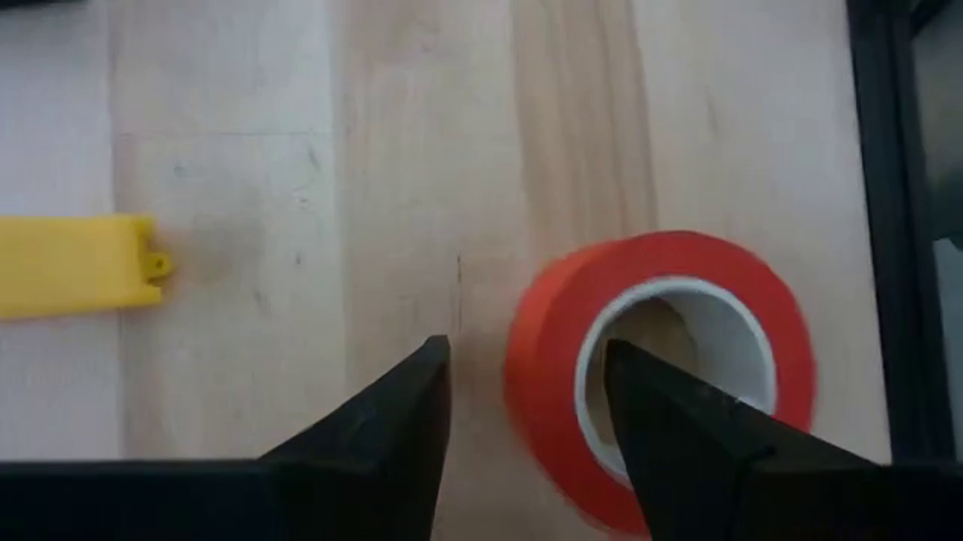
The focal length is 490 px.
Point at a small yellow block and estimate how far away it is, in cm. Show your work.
Position in the image: (75, 269)
Edge pixels: (85, 217), (87, 312)
Apparent size = sqrt((87 - 85)^2 + (312 - 217)^2) = 95 px
Actual size: about 1.9 cm
Distance = focal length * actual size / apparent size = 490 * 1.9 / 95 = 9.8 cm
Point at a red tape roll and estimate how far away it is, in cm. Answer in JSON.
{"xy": [674, 256], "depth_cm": 9.9}
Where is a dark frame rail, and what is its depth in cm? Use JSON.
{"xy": [903, 226], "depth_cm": 13.8}
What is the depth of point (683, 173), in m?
0.13
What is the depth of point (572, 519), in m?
0.12
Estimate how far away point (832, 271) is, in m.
0.14
